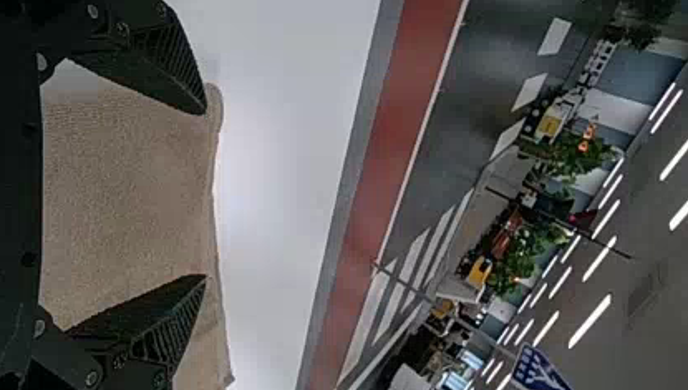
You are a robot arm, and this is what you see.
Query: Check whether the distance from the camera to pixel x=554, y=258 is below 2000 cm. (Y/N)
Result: Y.
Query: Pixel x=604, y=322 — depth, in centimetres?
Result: 518.9 cm.
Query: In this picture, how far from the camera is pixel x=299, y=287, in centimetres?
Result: 65.5 cm.
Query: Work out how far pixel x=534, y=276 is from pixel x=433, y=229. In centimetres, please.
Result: 624.2 cm.
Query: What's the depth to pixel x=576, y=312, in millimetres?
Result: 6399 mm.
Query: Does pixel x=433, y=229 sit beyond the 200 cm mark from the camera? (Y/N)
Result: Y.
